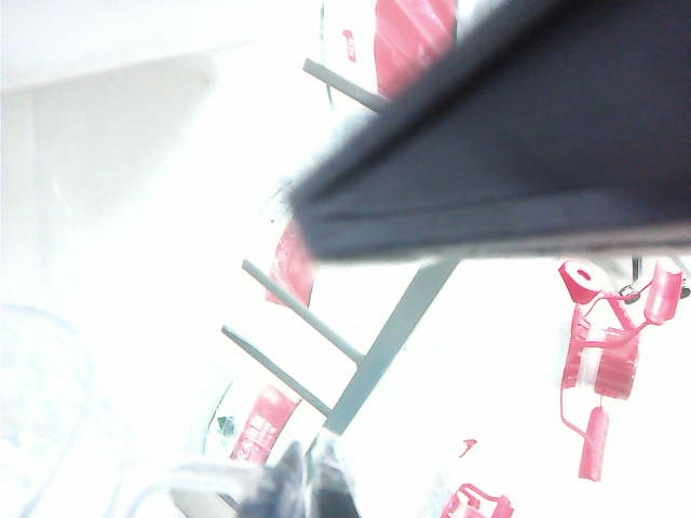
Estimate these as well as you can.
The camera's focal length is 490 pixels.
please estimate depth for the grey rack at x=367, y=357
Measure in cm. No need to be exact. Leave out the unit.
37
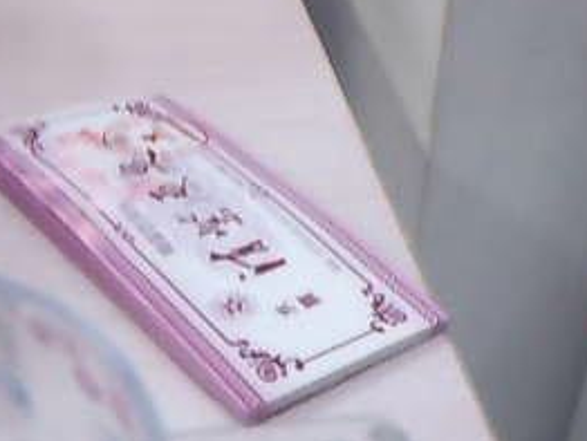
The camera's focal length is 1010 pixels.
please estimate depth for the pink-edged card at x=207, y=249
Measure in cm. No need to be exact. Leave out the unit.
26
